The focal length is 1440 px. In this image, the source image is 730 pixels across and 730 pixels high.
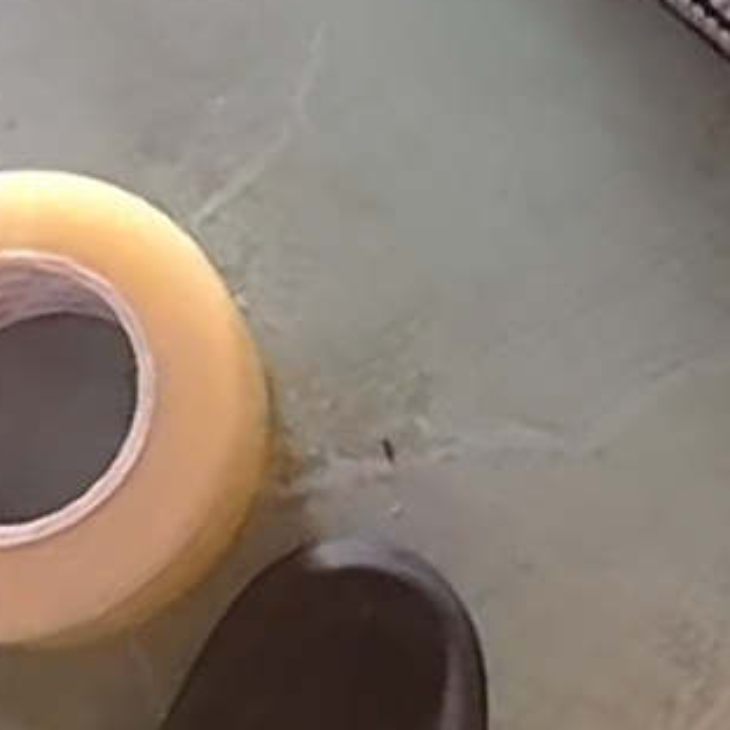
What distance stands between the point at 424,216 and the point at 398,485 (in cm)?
8.9

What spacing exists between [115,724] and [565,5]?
270 mm

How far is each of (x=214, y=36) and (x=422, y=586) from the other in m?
0.20

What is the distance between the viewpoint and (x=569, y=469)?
44.7cm

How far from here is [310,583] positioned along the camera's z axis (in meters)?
0.42

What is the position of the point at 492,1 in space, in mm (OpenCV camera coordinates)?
(43, -124, 485)

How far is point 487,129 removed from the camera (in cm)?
47.8

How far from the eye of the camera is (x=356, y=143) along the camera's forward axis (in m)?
0.48

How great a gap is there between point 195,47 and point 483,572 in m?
0.20

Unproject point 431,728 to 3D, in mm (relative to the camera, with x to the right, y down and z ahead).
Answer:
(19, 102, 414)

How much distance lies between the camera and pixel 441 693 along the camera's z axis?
41.4cm

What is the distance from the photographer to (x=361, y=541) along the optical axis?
17.15 inches

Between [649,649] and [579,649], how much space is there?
2.1cm

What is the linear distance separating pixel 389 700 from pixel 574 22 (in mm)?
229

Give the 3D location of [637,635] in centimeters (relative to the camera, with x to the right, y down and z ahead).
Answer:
(8.2, 8.1, 43.4)

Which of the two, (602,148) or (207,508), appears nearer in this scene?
(207,508)

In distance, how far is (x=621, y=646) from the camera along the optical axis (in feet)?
1.42

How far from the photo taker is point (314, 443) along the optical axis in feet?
1.50

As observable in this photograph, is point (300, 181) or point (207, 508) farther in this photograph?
point (300, 181)

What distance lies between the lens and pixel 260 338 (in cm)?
46.7
